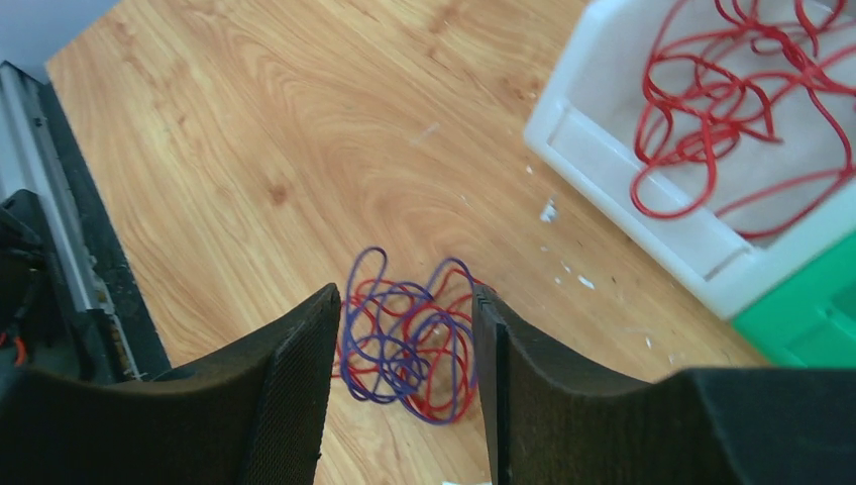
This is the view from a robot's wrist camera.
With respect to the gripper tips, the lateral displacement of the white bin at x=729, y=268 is 12 centimetres right.
